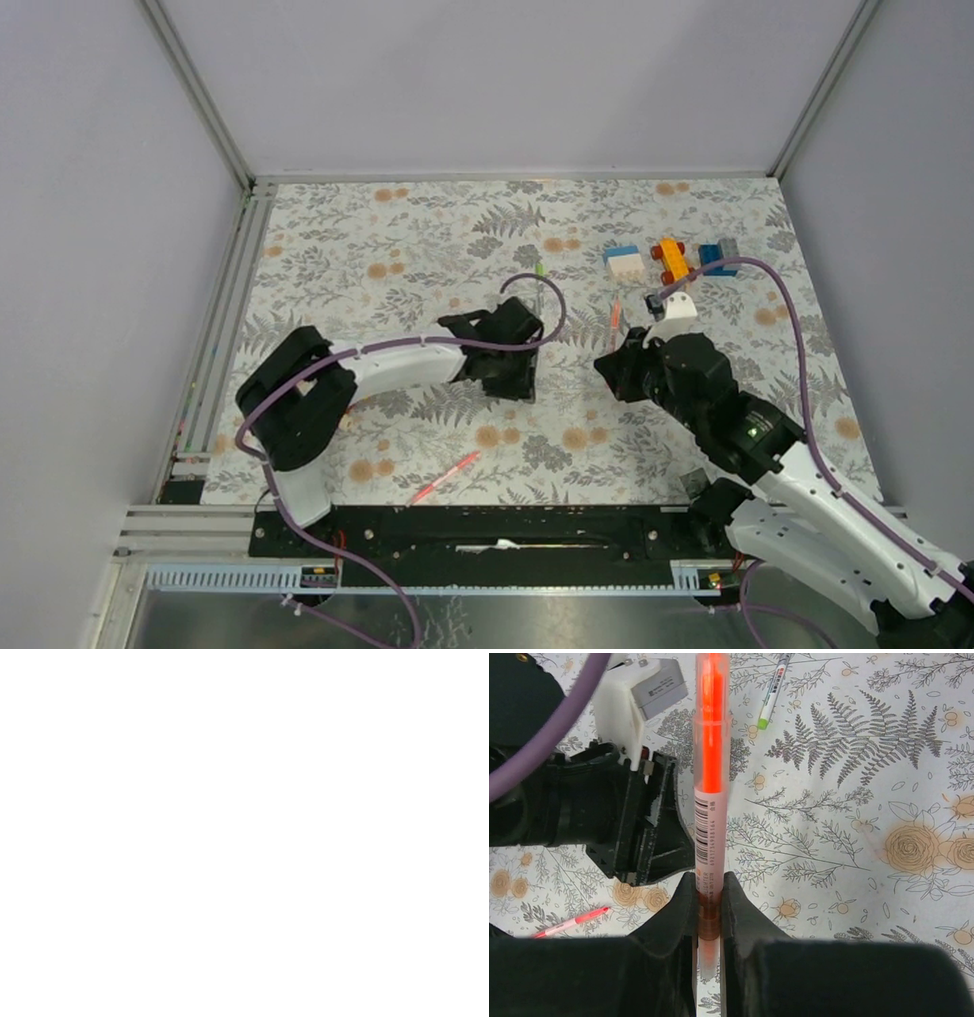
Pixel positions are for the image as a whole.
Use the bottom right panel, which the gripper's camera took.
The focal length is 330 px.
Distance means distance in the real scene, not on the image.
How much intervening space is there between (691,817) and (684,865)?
3.31 inches

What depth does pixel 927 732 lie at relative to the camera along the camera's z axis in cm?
30.5

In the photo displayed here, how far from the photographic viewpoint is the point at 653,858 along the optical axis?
10.29 inches

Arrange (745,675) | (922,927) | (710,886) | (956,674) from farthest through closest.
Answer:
1. (745,675)
2. (956,674)
3. (922,927)
4. (710,886)

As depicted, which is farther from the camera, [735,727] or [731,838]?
[735,727]

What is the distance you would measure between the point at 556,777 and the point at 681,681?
0.338 ft

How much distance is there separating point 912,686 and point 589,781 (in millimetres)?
303

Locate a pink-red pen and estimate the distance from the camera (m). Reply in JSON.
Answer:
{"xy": [710, 767], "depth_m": 0.088}

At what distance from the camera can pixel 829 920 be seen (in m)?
0.297

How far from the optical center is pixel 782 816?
1.085 feet

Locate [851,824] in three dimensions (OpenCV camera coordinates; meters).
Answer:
(0.110, -0.010, 0.309)

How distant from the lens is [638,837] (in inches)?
9.25

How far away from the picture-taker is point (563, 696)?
14.2cm

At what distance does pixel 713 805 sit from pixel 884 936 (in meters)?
0.248

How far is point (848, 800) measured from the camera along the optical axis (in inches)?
12.36

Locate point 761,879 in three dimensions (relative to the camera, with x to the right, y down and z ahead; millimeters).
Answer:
(29, 44, 324)

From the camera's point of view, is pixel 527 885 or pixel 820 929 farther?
pixel 527 885

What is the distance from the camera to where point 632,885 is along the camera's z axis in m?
0.239
